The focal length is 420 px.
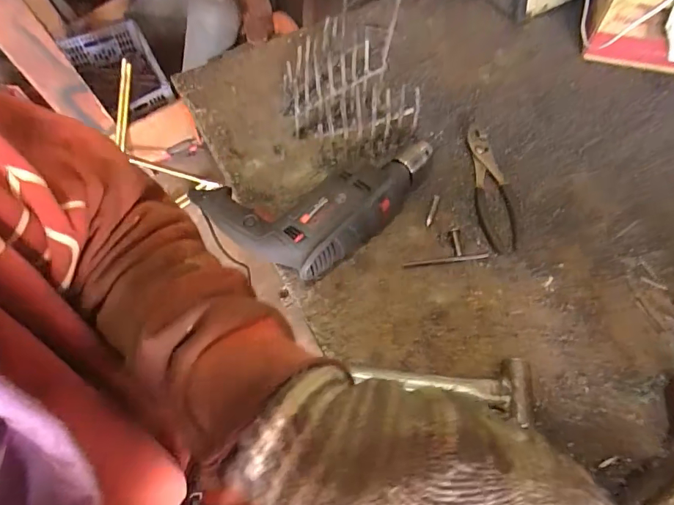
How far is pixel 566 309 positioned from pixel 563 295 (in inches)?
0.68

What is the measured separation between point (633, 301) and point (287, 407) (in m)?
0.482

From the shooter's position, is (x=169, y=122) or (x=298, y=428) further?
(x=169, y=122)

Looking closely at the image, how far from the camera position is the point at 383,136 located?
61.0cm

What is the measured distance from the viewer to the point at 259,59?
0.680m

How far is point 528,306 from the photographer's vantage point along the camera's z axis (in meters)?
0.502

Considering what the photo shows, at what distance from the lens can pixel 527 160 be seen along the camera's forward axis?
59.3 centimetres

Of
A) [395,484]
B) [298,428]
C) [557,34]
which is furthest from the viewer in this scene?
[557,34]

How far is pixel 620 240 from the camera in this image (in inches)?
20.72

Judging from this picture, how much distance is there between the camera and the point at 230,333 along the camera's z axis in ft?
0.745

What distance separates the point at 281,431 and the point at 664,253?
54.5 centimetres

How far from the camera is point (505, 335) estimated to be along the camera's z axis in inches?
19.36

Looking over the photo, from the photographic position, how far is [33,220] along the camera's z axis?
232mm

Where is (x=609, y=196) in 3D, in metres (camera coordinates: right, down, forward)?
(0.365, -0.074, 0.557)

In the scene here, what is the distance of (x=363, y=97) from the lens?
0.631 metres

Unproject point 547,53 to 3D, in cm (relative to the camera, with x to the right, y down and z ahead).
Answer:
(33.9, -32.1, 67.9)

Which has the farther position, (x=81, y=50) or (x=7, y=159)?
(x=81, y=50)

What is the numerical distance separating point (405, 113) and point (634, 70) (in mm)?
362

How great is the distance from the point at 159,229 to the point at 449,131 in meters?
0.465

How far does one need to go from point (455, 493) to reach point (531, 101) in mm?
629

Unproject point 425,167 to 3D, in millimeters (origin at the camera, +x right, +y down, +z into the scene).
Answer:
(124, -118, 590)

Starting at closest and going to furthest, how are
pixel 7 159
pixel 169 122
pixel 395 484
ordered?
1. pixel 395 484
2. pixel 7 159
3. pixel 169 122

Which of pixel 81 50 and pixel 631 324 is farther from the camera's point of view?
pixel 81 50
